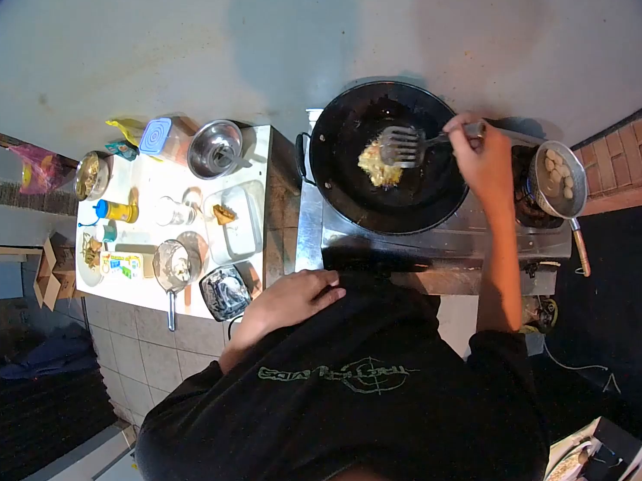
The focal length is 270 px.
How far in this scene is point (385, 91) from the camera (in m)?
0.488

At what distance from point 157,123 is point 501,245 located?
0.825 m

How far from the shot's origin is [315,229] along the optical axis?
0.701 m

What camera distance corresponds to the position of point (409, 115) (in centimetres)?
49.3

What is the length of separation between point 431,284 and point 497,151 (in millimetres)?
481

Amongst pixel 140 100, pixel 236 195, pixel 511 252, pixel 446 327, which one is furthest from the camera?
pixel 446 327

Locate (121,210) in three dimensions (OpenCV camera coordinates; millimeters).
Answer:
(-707, -104, 741)

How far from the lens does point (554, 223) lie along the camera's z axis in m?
0.485

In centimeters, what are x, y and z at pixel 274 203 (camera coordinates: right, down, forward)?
(-26.5, -21.2, 150.1)

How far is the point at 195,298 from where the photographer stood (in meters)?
0.766

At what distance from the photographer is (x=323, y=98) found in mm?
608

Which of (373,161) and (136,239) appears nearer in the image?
(373,161)

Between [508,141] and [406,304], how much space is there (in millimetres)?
329

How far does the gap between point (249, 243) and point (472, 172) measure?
25.25 inches

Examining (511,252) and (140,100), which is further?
(140,100)

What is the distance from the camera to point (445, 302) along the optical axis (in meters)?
1.297

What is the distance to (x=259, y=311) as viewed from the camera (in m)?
0.328

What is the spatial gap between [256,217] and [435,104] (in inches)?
21.30

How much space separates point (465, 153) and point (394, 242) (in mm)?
312

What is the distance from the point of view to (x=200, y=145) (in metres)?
0.739

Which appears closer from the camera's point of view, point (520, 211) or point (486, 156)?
point (486, 156)

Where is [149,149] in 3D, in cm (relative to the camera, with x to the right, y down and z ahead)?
(-48.6, -25.4, 60.0)

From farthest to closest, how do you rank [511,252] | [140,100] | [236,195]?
[236,195] > [140,100] > [511,252]
